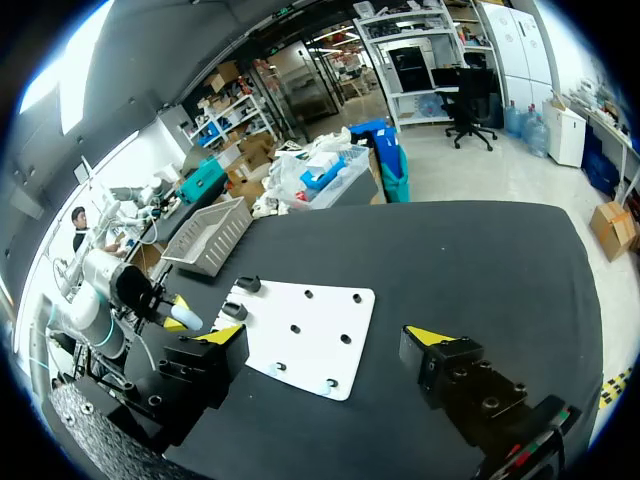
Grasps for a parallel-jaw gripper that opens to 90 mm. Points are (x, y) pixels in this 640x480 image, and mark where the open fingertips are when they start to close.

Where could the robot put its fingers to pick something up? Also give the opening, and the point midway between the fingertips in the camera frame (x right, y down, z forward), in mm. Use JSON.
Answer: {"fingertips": [[239, 325], [247, 304]], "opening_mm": 43, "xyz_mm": [-144, 114, 344]}

